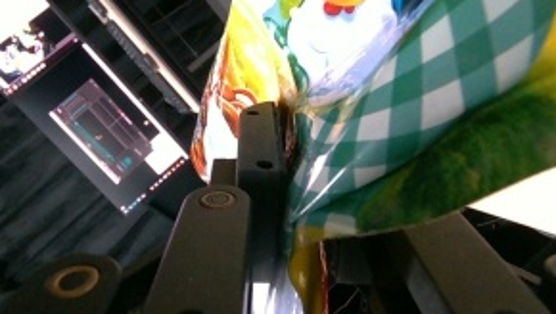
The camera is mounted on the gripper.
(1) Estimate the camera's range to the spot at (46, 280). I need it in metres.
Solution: 0.059
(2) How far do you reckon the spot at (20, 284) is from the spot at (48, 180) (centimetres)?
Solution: 48.9
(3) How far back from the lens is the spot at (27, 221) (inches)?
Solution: 73.2
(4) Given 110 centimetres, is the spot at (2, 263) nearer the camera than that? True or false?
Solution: False
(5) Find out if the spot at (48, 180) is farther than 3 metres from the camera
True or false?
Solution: False
